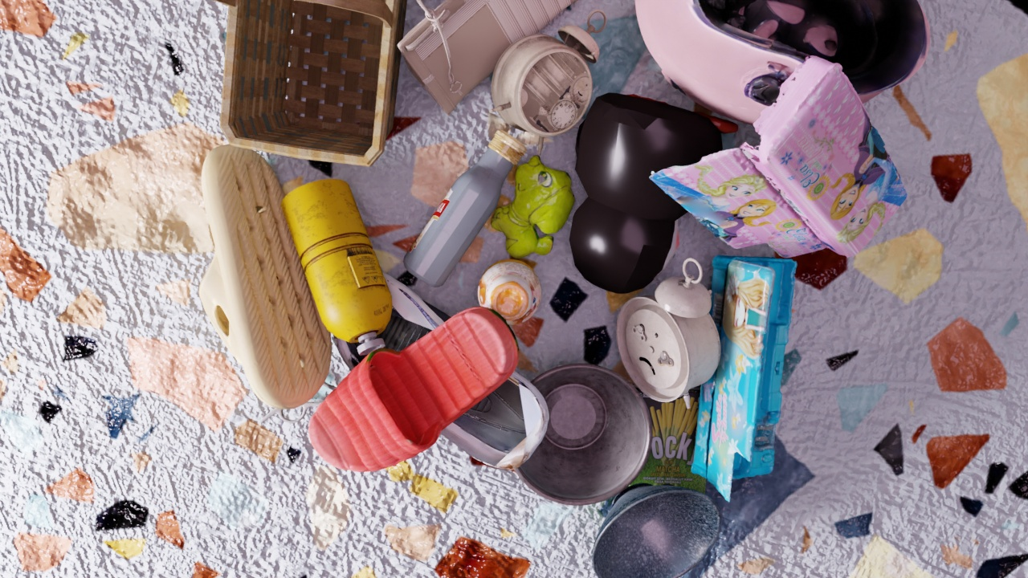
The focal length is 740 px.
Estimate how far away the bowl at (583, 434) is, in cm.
75.7
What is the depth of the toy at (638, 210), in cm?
69.2
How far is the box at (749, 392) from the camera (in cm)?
71.8
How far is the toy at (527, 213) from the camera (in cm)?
74.3
